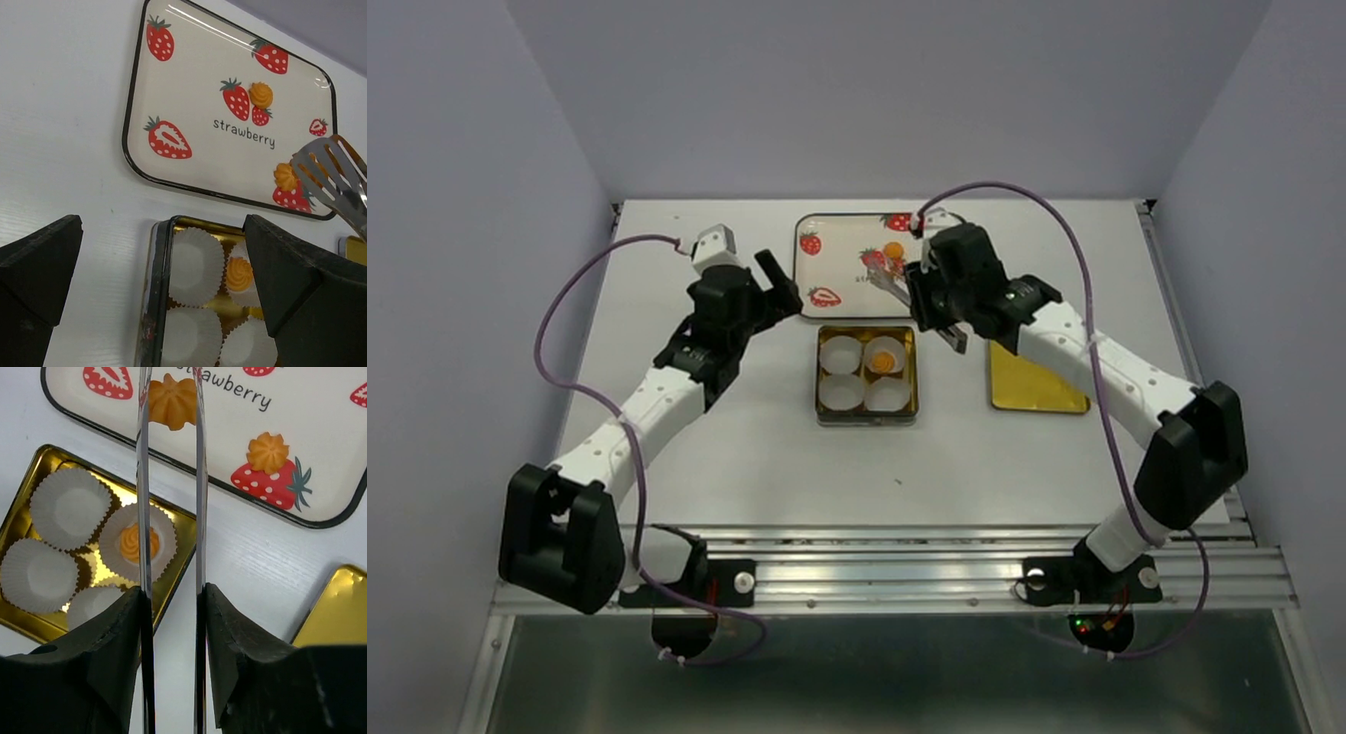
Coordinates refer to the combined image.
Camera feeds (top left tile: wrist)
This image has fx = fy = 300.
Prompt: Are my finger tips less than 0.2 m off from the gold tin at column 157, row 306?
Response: yes

